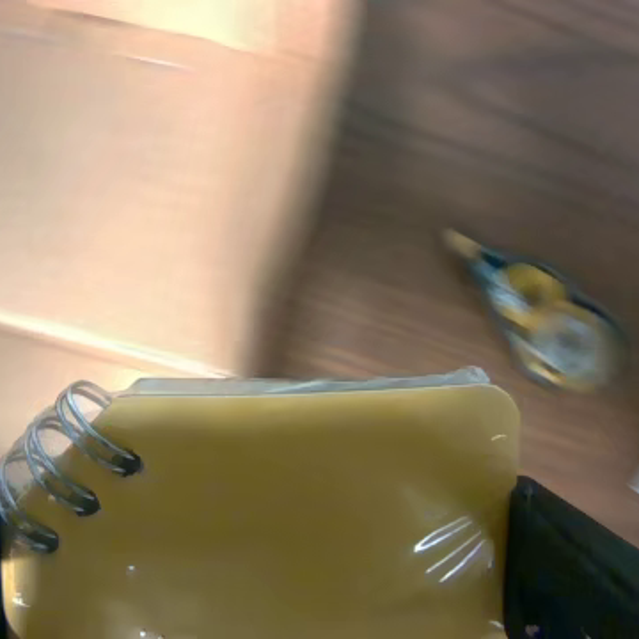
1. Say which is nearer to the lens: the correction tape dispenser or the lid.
the lid
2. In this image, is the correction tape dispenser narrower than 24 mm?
no
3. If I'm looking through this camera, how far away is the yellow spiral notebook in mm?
79 mm
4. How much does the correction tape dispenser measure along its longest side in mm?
99 mm
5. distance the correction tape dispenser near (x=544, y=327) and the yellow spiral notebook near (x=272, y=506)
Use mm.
235 mm
